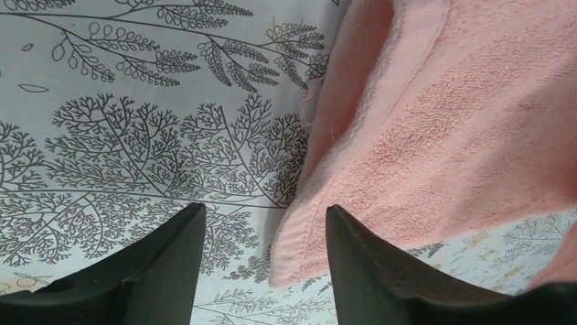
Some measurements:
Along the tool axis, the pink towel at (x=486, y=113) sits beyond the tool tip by 4 cm.
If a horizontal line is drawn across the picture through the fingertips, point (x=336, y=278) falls below it.
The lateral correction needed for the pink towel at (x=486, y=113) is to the right.
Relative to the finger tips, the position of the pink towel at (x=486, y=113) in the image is higher.
